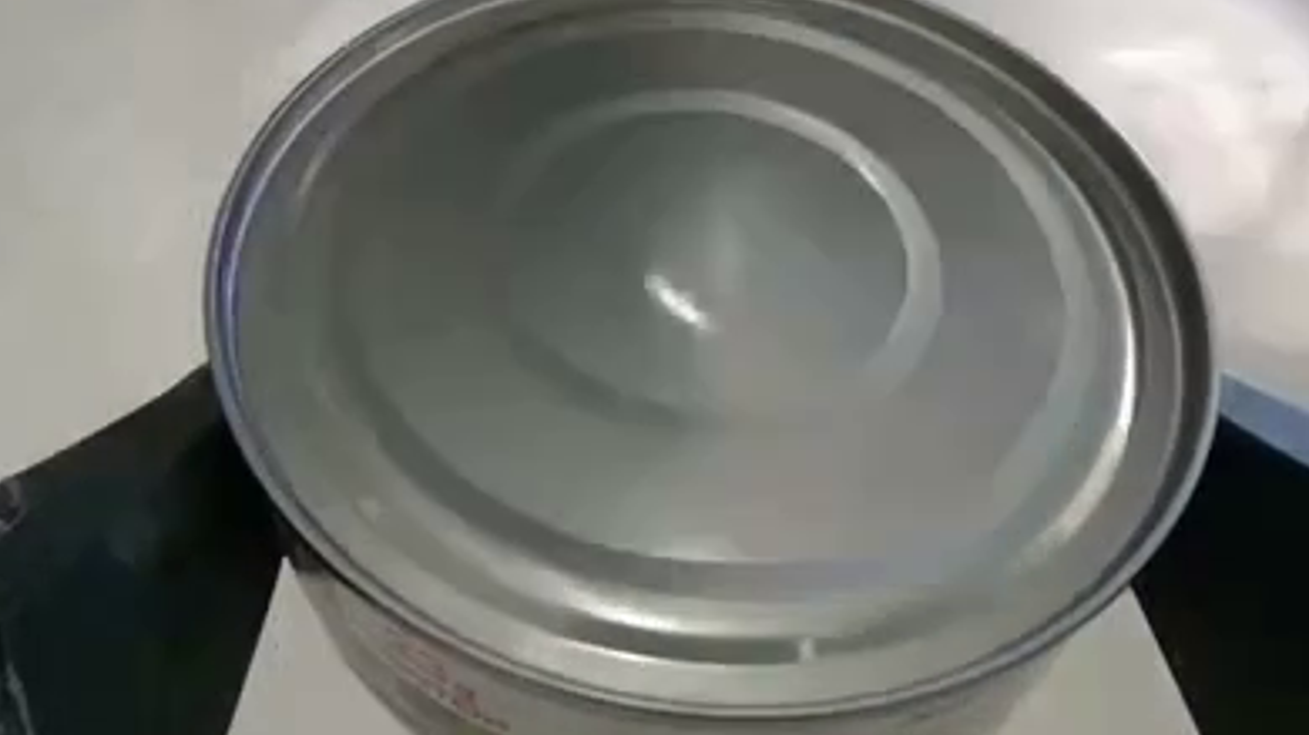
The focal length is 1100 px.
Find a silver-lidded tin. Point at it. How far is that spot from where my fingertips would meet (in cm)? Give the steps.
Where the fingertips would meet: pixel (721, 407), depth ≈ 10.9 cm
Silver-lidded tin: pixel (699, 344), depth ≈ 9.1 cm
Ahead = object depth − fingertip depth = 9.1 − 10.9 = -1.8 cm
Right of the fingertips ≈ -0.3 cm
Down from the fingertips ≈ -0.8 cm
Straight-line distance = √(ahead² + right² + down²) = √((-1.8)² + (-0.3)² + (-0.8)²) = 2.0 cm
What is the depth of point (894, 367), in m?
0.09
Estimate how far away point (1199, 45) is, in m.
0.43
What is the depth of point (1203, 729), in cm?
8.9
